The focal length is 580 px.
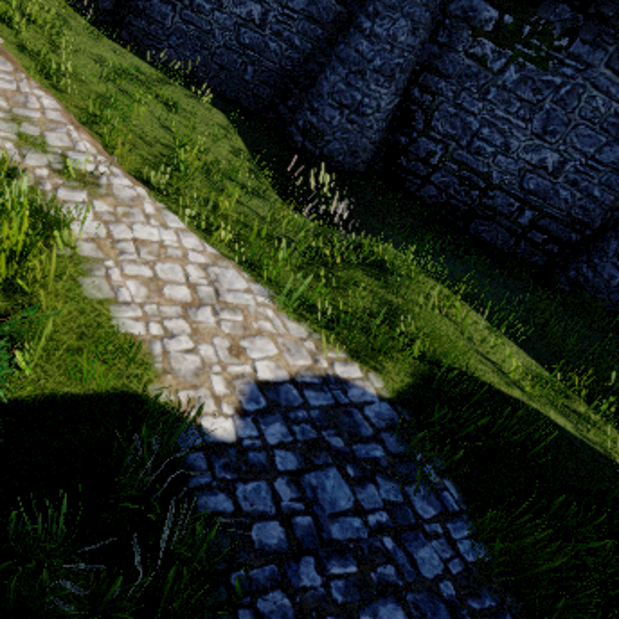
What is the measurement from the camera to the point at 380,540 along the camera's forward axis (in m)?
5.45

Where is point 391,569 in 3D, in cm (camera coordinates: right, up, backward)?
(64, -221, -530)

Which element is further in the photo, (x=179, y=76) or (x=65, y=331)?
(x=179, y=76)

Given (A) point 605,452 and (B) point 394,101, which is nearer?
(A) point 605,452

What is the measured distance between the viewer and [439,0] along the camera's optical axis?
13.6 m

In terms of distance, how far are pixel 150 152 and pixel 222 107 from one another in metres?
5.64

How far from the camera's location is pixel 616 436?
29.6 ft

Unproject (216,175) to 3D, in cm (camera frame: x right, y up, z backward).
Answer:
(-187, 267, -1106)

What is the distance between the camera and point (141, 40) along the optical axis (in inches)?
633

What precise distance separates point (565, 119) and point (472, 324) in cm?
805

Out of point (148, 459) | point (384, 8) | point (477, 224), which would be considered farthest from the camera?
point (477, 224)

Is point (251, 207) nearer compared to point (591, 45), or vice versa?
point (251, 207)

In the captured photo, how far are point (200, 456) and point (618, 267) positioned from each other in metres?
12.8

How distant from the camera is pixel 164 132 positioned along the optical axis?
11182 mm

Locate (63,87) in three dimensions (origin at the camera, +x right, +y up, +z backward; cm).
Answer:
(-458, 416, -987)

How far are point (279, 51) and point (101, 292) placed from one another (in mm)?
11842

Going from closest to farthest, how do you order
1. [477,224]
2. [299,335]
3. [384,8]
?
[299,335] < [384,8] < [477,224]

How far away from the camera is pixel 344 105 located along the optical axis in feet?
46.7

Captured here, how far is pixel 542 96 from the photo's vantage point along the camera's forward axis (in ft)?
47.5

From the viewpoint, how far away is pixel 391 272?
32.8ft

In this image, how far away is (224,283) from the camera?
6.86 m

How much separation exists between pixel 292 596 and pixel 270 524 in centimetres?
56

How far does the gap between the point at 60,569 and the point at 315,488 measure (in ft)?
7.99
